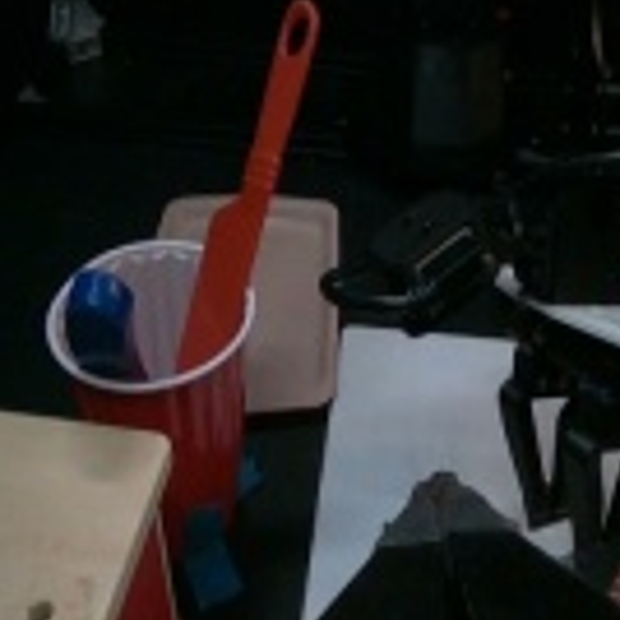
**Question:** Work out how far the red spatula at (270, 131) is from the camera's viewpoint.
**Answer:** 36.0 centimetres

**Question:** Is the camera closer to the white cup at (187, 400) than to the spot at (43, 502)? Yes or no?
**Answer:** No

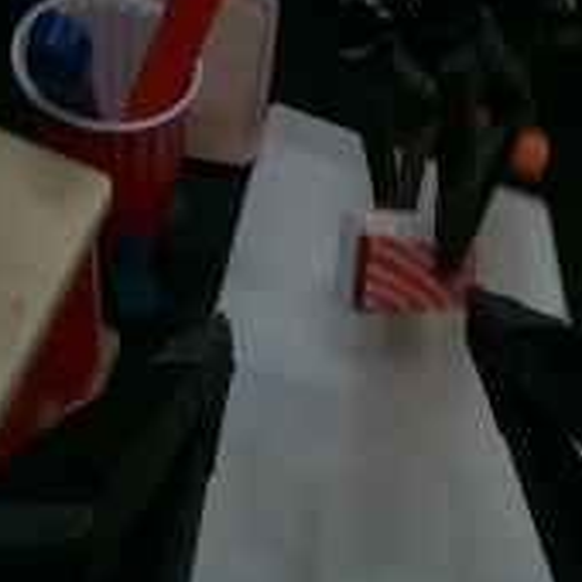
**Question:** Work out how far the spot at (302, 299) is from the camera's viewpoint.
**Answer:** 36.1 centimetres

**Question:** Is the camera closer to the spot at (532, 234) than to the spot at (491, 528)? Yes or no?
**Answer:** No

